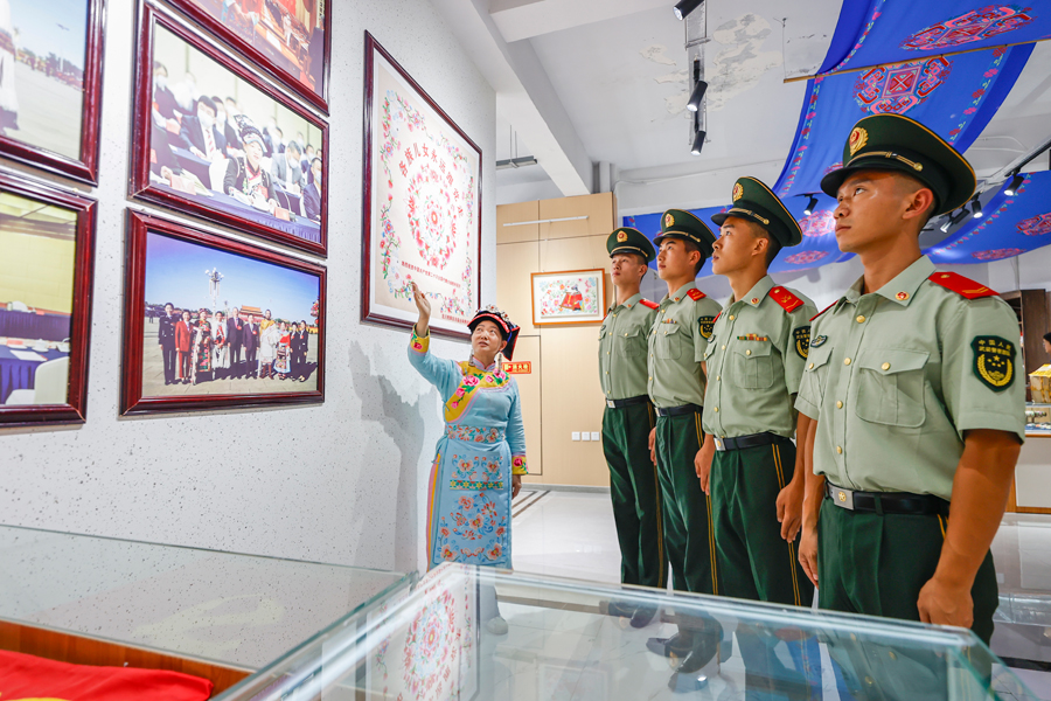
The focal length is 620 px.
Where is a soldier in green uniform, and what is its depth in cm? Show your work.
Pixel: (682, 430)
Opposite edges: (679, 209), (689, 689)
Span in pixels = √((689 - 679)² + (689 - 209)²) = 480 px
True span ≈ 194.6 cm
Distance from the camera = focal length × true span / span in pixels = 620 × 194.6 / 480 = 251.4 cm
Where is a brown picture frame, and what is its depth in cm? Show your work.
Pixel: (368, 193)
Opposite edges: (368, 32), (433, 333)
Span in pixels = √((433 - 368)² + (333 - 32)²) = 308 px
True span ≈ 115.3 cm
Distance from the camera = focal length × true span / span in pixels = 620 × 115.3 / 308 = 232.1 cm
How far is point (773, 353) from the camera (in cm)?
205.7
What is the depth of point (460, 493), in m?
2.438
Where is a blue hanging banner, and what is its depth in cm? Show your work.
Pixel: (899, 92)
Opposite edges: (792, 144), (1030, 53)
Span in pixels = √((1030 - 792)² + (144 - 53)²) = 255 px
True span ≈ 129.2 cm
Distance from the camera = focal length × true span / span in pixels = 620 × 129.2 / 255 = 314.1 cm
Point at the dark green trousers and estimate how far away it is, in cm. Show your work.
Pixel: (635, 493)
Opposite edges: (624, 407), (647, 584)
Span in pixels = √((647 - 624)² + (584 - 407)²) = 178 px
True span ≈ 82.0 cm
Distance from the camera = focal length × true span / span in pixels = 620 × 82.0 / 178 = 285.6 cm
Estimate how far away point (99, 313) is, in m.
1.433
